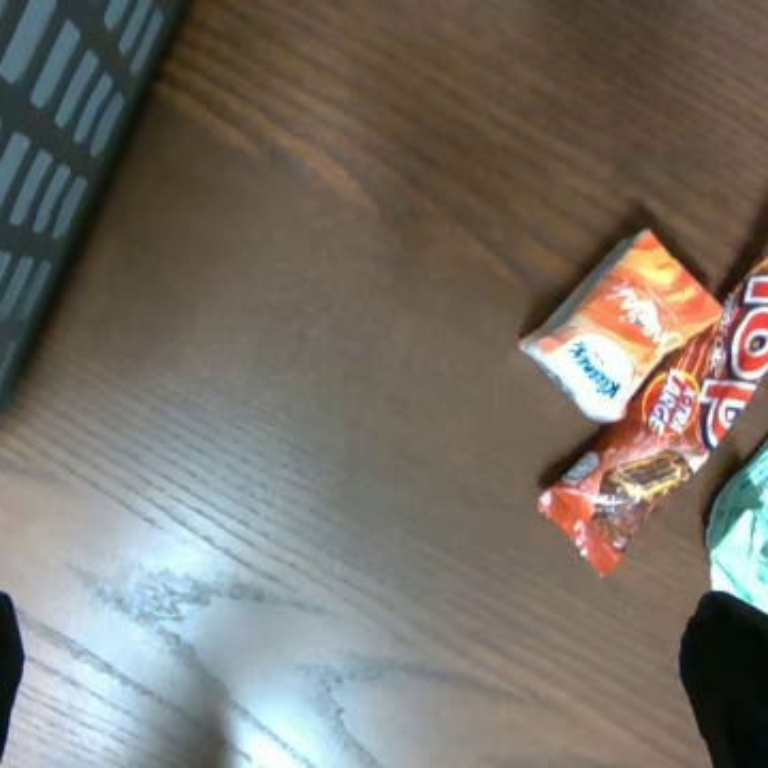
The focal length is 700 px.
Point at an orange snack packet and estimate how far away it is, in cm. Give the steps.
Location: (638, 306)
Endpoints: (564, 387), (684, 266)
Apparent span = √((684 − 564)² + (387 − 266)²) = 170 px
Physical span ≈ 7.4 cm
Distance = focal length × physical span ÷ apparent span = 700 × 7.4 ÷ 170 = 30.5 cm
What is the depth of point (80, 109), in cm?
24.4
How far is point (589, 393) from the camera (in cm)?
30.0
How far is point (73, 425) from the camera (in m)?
0.33
